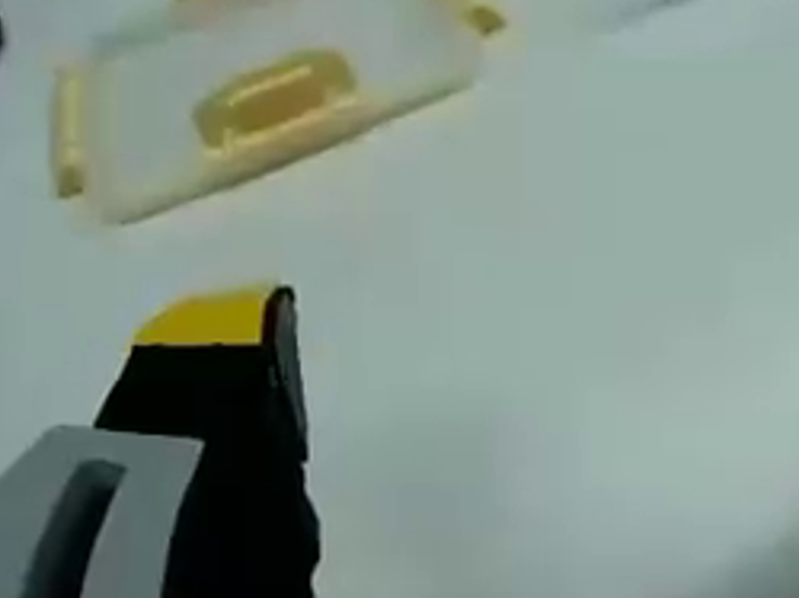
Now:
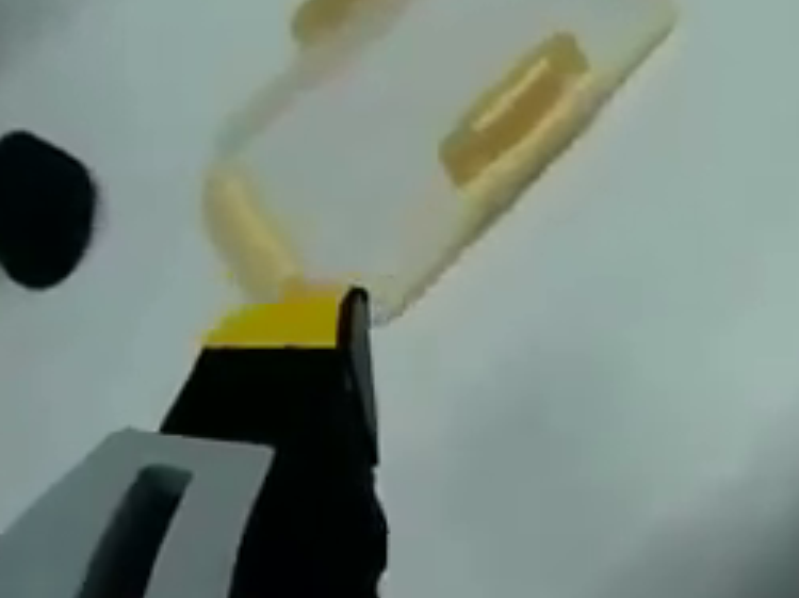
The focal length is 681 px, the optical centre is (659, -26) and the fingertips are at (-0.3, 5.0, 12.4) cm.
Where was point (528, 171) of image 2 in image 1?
[276, 158]
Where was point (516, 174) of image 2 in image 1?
[262, 155]
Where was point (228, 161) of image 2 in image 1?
[95, 63]
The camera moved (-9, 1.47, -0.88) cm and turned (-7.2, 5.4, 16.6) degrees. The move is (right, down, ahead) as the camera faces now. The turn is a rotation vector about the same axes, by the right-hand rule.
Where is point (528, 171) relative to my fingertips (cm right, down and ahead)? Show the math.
Same point in image 1: (276, 158)
Lens distortion: too large to triangulate
Estimated depth: about 20.5 cm
Right of the camera: about -4.1 cm
Down from the camera: about 6.2 cm
From the fingertips = (right, down, depth) - fingertips = (-4.1, 6.2, 20.5) - (-0.3, 5.0, 12.4) = (-3.8, 1.2, 8.1) cm
If I closed now, would that point be between the fingertips? no
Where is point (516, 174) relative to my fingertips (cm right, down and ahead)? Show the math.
Same point in image 1: (262, 155)
Lens distortion: too large to triangulate
Estimated depth: about 20.1 cm
Right of the camera: about -4.4 cm
Down from the camera: about 6.2 cm
From the fingertips = (right, down, depth) - fingertips = (-4.4, 6.2, 20.1) - (-0.3, 5.0, 12.4) = (-4.1, 1.2, 7.7) cm
If I closed now, would that point be between the fingertips? no
